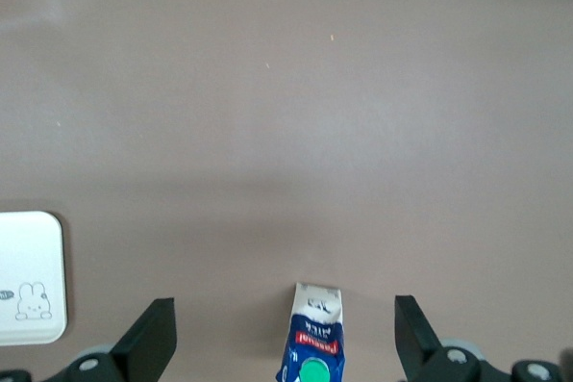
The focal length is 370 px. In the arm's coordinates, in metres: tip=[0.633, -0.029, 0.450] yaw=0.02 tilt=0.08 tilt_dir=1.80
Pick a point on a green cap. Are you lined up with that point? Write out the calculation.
Green cap: at (314, 376)
Spot straight below the gripper: (305, 193)
Offset right in the picture ≈ 0.012 m
Offset up in the picture ≈ -0.191 m
Picture right, in the arm's axes = (cos(yaw), sin(yaw)) = (cos(0.02), sin(0.02)) = (1.000, 0.020)
Picture up, in the arm's axes = (-sin(yaw), cos(yaw)) = (-0.020, 1.000)
Move = offset right * picture right + offset up * picture up = 0.012 * (1.000, 0.020) + (-0.191) * (-0.020, 1.000) = (0.016, -0.191) m
New position = tip + move = (0.633, -0.029) + (0.016, -0.191) = (0.649, -0.220) m
Distance to move = sqrt(0.016^2 + (-0.191)^2) = 0.192 m
Lined up (within 0.02 m)? 0.192 >= 0.02, so no
